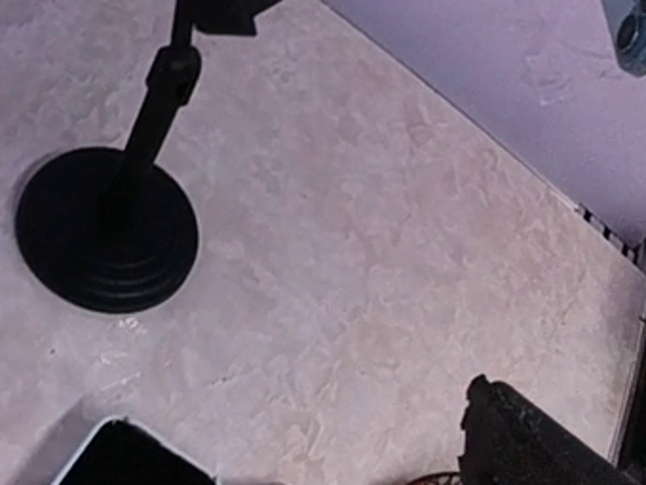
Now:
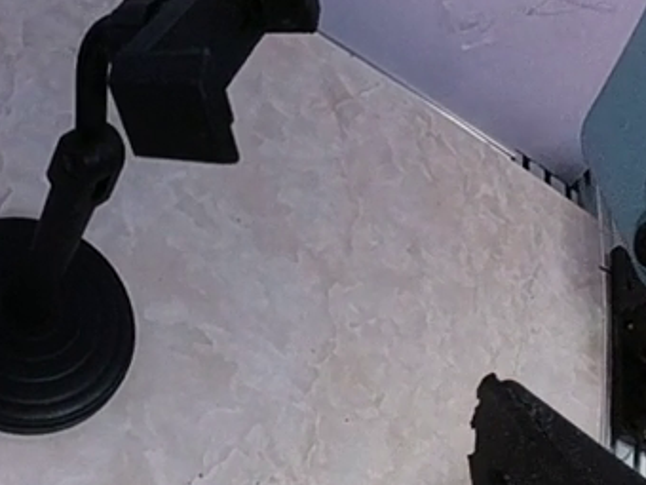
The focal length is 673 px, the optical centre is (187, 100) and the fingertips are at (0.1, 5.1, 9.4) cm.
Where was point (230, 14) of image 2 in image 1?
out of view
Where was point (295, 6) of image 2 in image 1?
out of view
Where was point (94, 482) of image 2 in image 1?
[134, 360]
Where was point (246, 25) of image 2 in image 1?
out of view
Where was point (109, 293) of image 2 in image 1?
[181, 219]
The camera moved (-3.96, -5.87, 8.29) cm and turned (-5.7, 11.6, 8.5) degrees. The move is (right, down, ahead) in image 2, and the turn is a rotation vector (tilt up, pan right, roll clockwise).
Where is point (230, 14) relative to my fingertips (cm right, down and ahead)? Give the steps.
Same point in image 1: out of view, so can't triangulate
Depth by eye: about 17.6 cm
Right of the camera = (x - centre x) * depth / focal length = (230 - 187) * 17.6 / 673 = 1.1 cm
Down from the camera = (y - centre y) * depth / focal length = (14 - 100) * 17.6 / 673 = -2.2 cm
Offset = (right, down, depth) - fingertips = (1.1, -2.2, 17.6) - (0.1, 5.1, 9.4) = (1.0, -7.3, 8.2) cm
Would closing now pinch that exact spot? no
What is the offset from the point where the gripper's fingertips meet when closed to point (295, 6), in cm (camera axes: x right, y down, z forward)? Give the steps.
Same point in image 1: out of view, so can't triangulate
Depth by eye: about 18.7 cm
Right of the camera = (x - centre x) * depth / focal length = (295 - 187) * 18.7 / 673 = 3.0 cm
Down from the camera = (y - centre y) * depth / focal length = (6 - 100) * 18.7 / 673 = -2.6 cm
Offset = (right, down, depth) - fingertips = (3.0, -2.6, 18.7) - (0.1, 5.1, 9.4) = (2.9, -7.7, 9.3) cm
Would closing now pinch that exact spot? no
